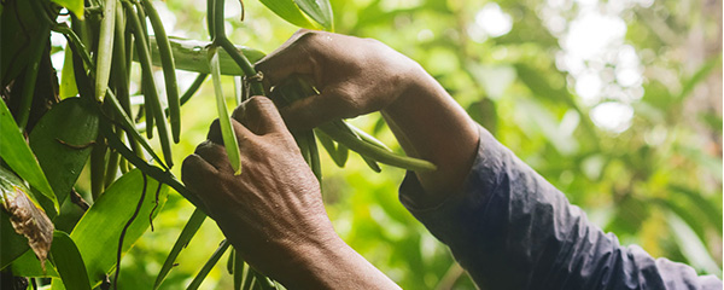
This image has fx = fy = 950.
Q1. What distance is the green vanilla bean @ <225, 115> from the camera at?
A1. Approx. 0.703 m.

